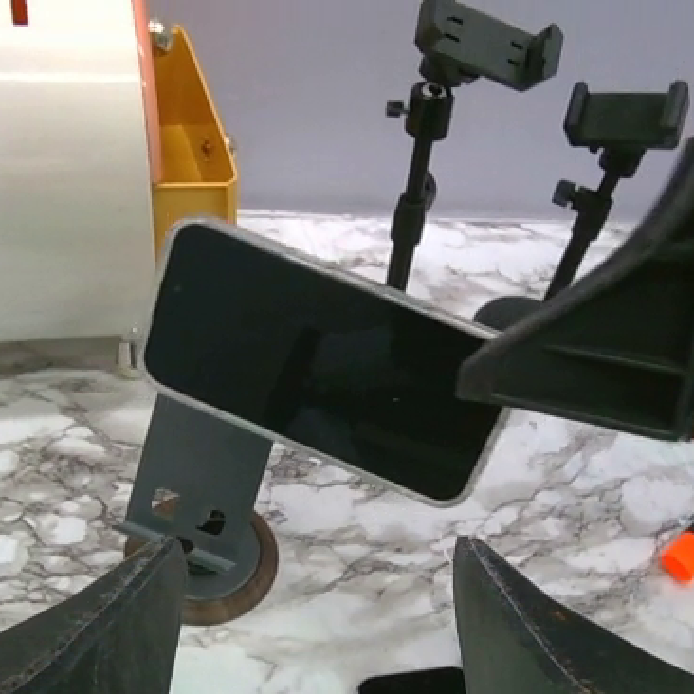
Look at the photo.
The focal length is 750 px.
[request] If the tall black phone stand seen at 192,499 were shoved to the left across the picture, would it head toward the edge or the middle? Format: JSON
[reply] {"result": "the edge"}
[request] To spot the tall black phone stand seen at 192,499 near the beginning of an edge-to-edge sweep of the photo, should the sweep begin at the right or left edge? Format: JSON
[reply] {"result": "left"}
